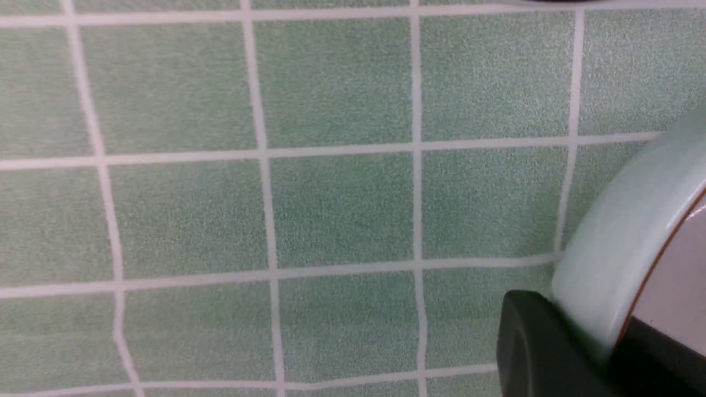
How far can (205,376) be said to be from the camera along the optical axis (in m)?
0.169

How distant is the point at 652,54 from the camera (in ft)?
0.507

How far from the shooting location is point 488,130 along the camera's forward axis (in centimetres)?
15.6

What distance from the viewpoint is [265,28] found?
5.56 inches

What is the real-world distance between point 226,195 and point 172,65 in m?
0.040

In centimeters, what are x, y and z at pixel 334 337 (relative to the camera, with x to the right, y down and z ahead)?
(-0.7, 4.5, 17.0)

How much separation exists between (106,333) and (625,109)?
18.1cm

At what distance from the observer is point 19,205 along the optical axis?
14.9cm

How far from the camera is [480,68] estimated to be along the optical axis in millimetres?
151

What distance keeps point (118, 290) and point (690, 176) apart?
0.155 m

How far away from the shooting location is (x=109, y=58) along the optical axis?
0.140m

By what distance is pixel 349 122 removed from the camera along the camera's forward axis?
151 millimetres

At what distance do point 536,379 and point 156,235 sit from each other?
118 mm

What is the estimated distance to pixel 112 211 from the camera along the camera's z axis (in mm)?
152

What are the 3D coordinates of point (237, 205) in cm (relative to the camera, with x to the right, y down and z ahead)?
(-3.6, 0.0, 15.5)

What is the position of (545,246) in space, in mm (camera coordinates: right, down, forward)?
(65, 14, 170)

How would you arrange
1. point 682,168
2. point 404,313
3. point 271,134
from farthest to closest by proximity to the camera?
point 404,313, point 271,134, point 682,168

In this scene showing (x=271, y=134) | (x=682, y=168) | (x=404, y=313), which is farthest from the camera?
(x=404, y=313)

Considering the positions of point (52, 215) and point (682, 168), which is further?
point (52, 215)

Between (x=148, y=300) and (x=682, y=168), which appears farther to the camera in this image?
(x=148, y=300)

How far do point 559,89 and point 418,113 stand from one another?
4.5cm

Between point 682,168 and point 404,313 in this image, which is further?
point 404,313

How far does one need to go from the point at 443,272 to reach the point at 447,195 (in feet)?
0.088
